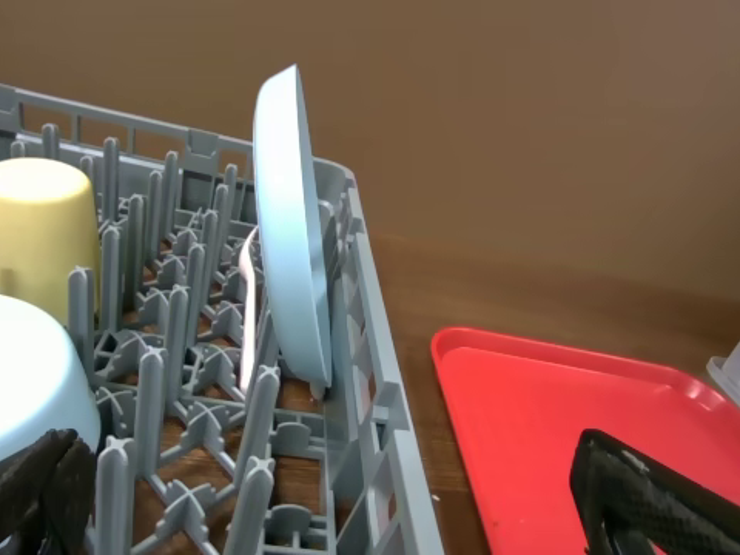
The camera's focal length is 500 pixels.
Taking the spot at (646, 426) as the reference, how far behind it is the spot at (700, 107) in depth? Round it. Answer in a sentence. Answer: The camera's distance to the spot at (700, 107) is greater than its distance to the spot at (646, 426) by 6 inches.
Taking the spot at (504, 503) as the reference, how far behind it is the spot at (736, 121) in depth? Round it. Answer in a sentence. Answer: The camera's distance to the spot at (736, 121) is greater than its distance to the spot at (504, 503) by 11 inches.
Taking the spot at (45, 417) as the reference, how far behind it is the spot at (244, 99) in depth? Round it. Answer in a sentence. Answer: The camera's distance to the spot at (244, 99) is greater than its distance to the spot at (45, 417) by 15 inches.
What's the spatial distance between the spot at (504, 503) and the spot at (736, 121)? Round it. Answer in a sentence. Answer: The 3D distance between the spot at (504, 503) and the spot at (736, 121) comes to 22 inches.
